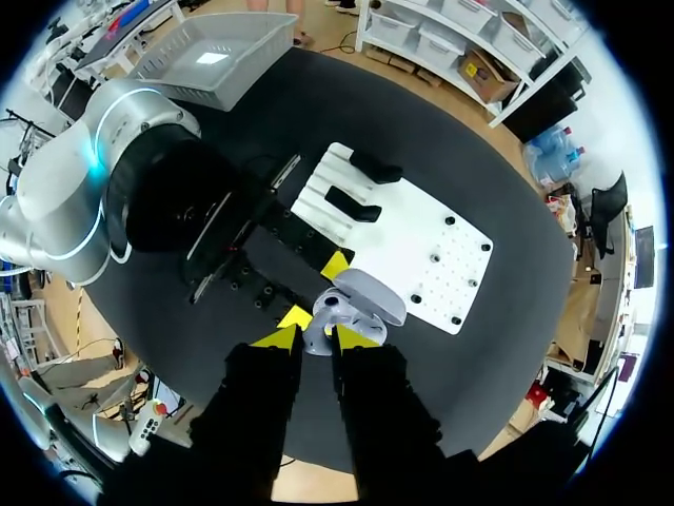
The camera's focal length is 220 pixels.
Is the separation between the surface at 261,295 and the camera under 60 millimetres? Yes or no? No.
How far does the surface at 325,331 sit from the case at 363,306? It's about 29 millimetres.
How far away does the case at 363,306 sit from the point where this was shot? 122 millimetres or so.
i need the depth for the surface at 333,230 278 millimetres, roughly.
please estimate depth for the surface at 429,208 Its depth is about 284 millimetres.
Depth reading at the surface at 212,313? It's about 272 millimetres away.
From the camera, how far is the surface at 325,331? The depth is 129 millimetres.
From the viewpoint of this shot, is the surface at 333,123 under 410 millimetres away? Yes or no? Yes.
